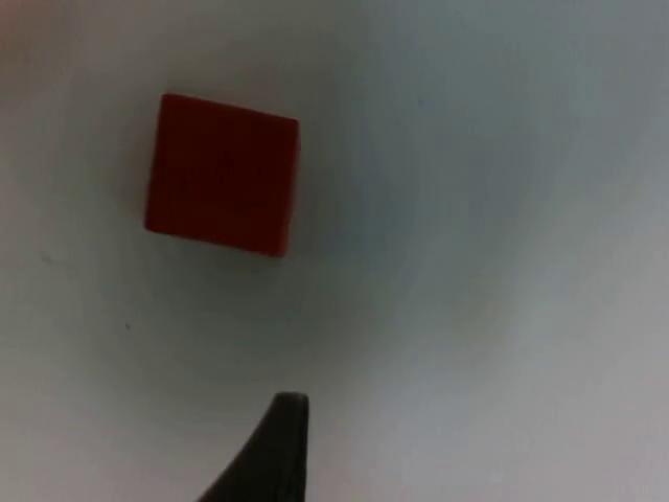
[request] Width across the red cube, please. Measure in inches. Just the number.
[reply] 2.0
